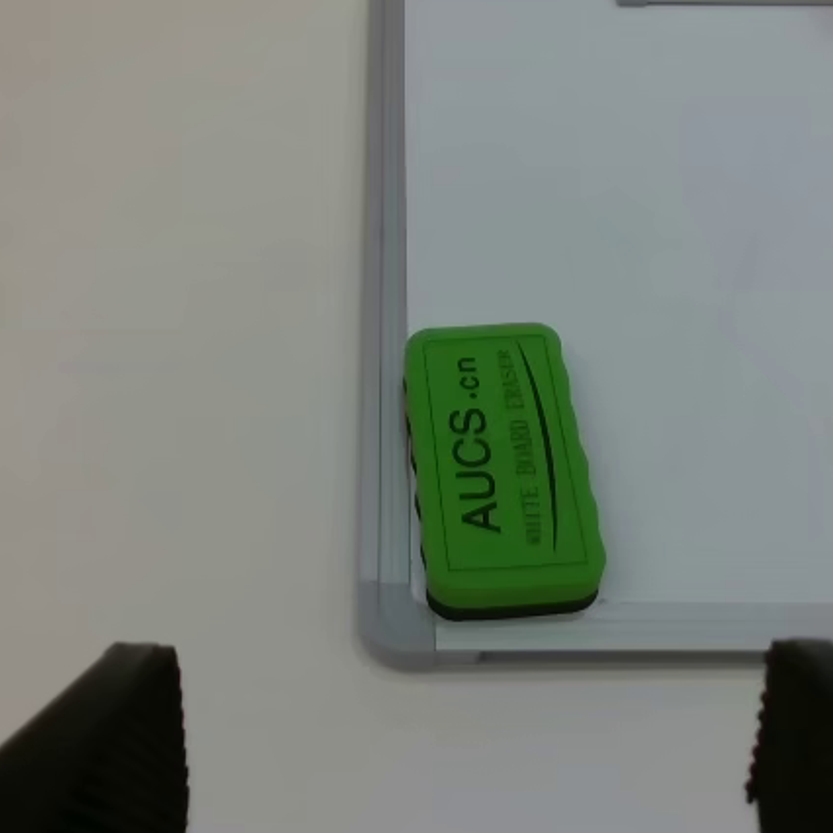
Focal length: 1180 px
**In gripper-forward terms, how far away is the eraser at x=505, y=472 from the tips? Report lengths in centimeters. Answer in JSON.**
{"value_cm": 26.7}

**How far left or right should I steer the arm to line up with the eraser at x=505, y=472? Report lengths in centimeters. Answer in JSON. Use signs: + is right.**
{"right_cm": 2.0}

